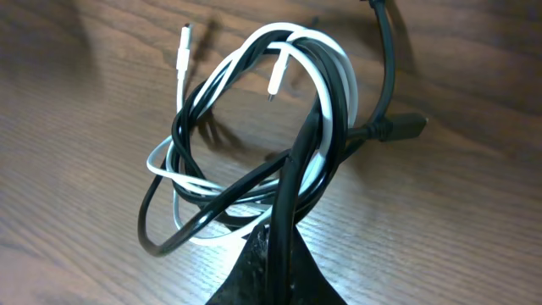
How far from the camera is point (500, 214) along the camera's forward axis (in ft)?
0.437

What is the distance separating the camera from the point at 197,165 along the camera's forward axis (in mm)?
184

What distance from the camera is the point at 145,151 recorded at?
0.651 feet

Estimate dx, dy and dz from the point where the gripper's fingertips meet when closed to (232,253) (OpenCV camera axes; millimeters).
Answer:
(-23, 32, 84)

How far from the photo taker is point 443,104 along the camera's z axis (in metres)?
0.140

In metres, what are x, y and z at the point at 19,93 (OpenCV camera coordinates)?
(-0.219, -0.051, 0.239)

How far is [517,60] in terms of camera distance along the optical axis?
130 mm

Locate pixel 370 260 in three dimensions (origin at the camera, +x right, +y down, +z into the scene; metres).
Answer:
(0.057, 0.061, 0.152)

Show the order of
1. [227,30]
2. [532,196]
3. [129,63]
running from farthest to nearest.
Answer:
[129,63] → [227,30] → [532,196]

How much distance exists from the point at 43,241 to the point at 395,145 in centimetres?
28.7

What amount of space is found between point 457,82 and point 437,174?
4.8 centimetres

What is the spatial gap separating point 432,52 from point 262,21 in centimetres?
9.7

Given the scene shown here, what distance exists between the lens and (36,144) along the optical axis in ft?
0.769

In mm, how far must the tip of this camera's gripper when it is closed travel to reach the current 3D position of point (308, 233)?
73

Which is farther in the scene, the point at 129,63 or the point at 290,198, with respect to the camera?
the point at 129,63

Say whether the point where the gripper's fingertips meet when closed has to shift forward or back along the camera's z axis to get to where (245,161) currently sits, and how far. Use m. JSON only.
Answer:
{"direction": "forward", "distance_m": 0.080}

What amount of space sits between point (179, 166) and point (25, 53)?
0.190 meters

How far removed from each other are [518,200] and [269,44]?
0.490 feet

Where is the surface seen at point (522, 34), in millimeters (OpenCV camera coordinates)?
(121, -55, 129)

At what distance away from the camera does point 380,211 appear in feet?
0.493

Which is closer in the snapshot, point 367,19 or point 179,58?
point 367,19

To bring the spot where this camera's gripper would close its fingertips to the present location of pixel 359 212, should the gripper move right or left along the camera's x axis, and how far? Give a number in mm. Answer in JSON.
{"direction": "right", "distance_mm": 51}

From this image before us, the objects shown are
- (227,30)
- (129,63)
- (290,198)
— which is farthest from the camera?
(129,63)

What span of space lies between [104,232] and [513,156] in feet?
0.873

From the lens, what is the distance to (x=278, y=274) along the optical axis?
2.61 inches

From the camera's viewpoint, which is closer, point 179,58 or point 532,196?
point 532,196

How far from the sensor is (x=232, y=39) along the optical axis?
17.5 centimetres
